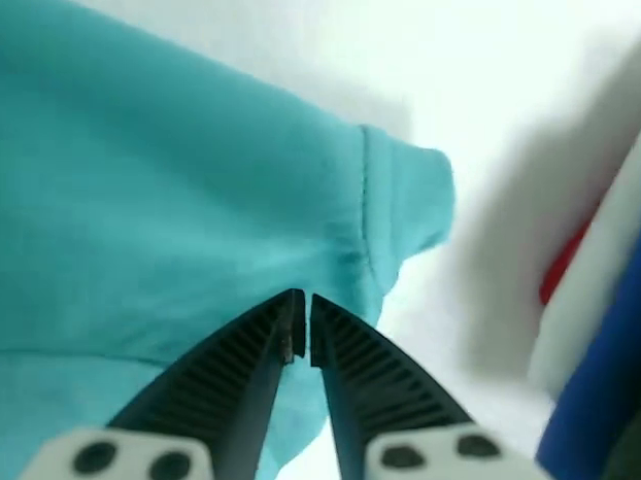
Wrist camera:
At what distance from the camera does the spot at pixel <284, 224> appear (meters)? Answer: It's roughly 0.147 m from the lens.
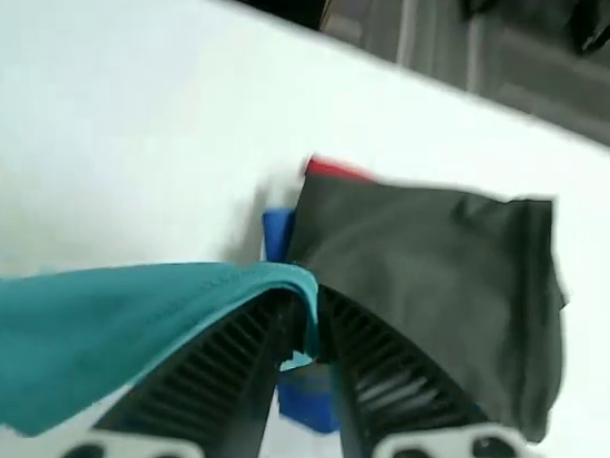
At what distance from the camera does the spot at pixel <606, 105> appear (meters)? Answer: It's roughly 1.588 m from the lens.
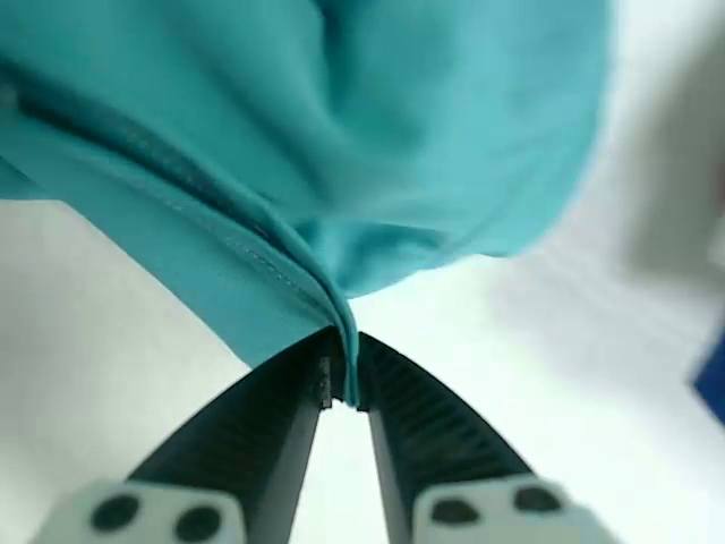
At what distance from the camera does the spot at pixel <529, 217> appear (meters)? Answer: It's roughly 0.155 m from the lens.
